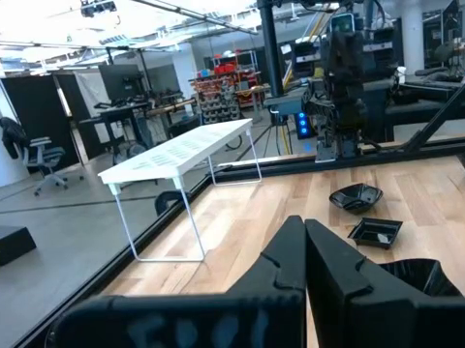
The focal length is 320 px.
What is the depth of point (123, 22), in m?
4.23
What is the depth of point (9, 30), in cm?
405.6
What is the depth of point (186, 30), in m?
4.35
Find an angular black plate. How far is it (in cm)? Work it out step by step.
Pixel: (376, 231)
Endpoints: (354, 228), (395, 235)
Apparent size = √((395 - 354)² + (235 - 228)²) = 42 px
Actual size ≈ 5.4 cm
Depth = focal length × actual size / apparent size = 320 × 5.4 / 42 = 41.1 cm
